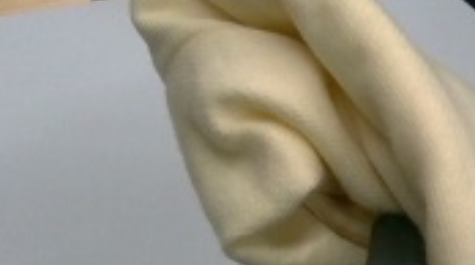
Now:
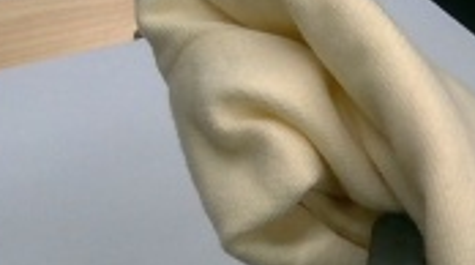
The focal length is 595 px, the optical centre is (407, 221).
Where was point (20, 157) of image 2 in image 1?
out of view
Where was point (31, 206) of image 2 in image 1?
out of view
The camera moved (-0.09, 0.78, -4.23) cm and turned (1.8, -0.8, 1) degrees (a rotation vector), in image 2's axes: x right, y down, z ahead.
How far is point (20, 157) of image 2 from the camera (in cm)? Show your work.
Match in image 1: out of view, so can't triangulate
Estimated depth ≈ 30.7 cm
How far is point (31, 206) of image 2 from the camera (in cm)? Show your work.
Match in image 1: out of view, so can't triangulate
Estimated depth ≈ 29.1 cm
